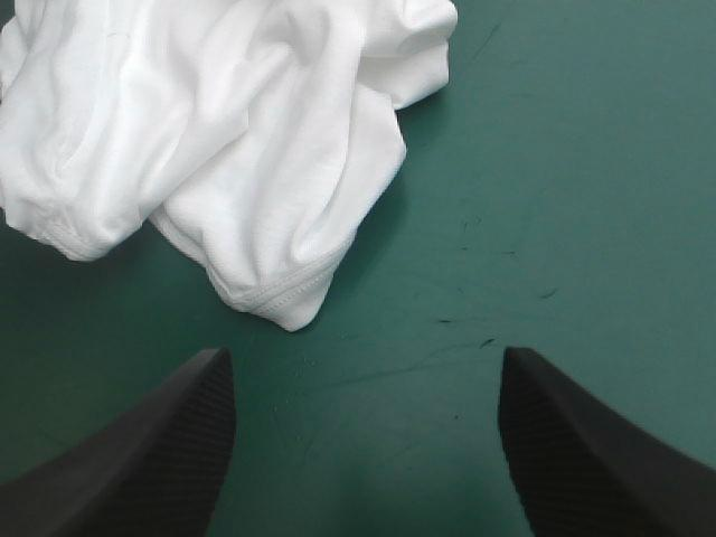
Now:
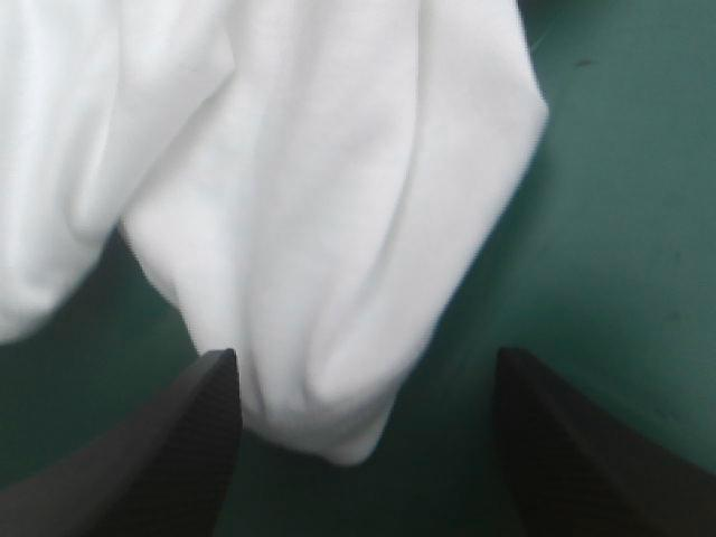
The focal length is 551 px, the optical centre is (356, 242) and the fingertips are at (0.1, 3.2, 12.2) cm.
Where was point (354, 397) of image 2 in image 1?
[315, 262]
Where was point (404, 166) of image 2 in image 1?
[341, 168]
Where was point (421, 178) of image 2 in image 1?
[348, 174]
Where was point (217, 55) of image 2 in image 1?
[244, 118]
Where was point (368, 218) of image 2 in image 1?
[324, 185]
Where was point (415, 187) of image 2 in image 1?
[345, 177]
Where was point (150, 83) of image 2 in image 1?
[210, 123]
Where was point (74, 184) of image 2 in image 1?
[146, 175]
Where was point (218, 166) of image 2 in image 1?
[232, 175]
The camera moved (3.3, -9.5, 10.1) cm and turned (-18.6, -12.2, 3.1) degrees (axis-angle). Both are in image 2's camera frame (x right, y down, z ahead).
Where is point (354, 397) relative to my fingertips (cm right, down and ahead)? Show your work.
Match in image 1: (315, 262)
Lens distortion: small
Without the rotation = (315, 262) rotated by (18.6, 12.2, -3.1) degrees = (431, 76)
Parallax in y = 76 − 397 = -321 px
Pixels from centre = 76 − 242 = -166 px
Depth = (focal length × move down − pixels from centre × move ahead) ÷ parallax = (551 × (-9.5) − (-166) × 10.1) ÷ (-321) = (-5234.5 − (-1676.6)) ÷ (-321) = -3557.9 ÷ (-321) = 11.1 cm
Right of the camera = (x − centre x) × depth ÷ focal length = (354 − 356) × 11.1 ÷ 551 = 0.0 cm
Down from the camera = (y − centre y) × depth ÷ focal length = (397 − 242) × 11.1 ÷ 551 = 3.1 cm
From the fingertips = (right, down, depth) − fingertips = (0.0, 3.1, 11.1) − (0.1, 3.2, 12.2) = (-0.1, -0.1, -1.1) cm
If I closed now, would that point be between the fingertips? yes
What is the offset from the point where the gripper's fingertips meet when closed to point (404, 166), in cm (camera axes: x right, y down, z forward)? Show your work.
Match in image 1: (341, 168)
Lens distortion: small
Without the rotation = (341, 168) rotated by (18.6, 12.2, -3.1) degrees = (455, -36)
Parallax in y = -36 − 166 = -202 px
Pixels from centre = -36 − 242 = -278 px
Depth = (focal length × move down − pixels from centre × move ahead) ÷ parallax = (551 × (-9.5) − (-278) × 10.1) ÷ (-202) = (-5234.5 − (-2807.8)) ÷ (-202) = -2426.7 ÷ (-202) = 12.0 cm
Right of the camera = (x − centre x) × depth ÷ focal length = (404 − 356) × 12.0 ÷ 551 = 1.0 cm
Down from the camera = (y − centre y) × depth ÷ focal length = (166 − 242) × 12.0 ÷ 551 = -1.7 cm
From the fingertips = (right, down, depth) − fingertips = (1.0, -1.7, 12.0) − (0.1, 3.2, 12.2) = (0.9, -4.9, -0.2) cm
If I closed now, would that point be between the fingertips? no
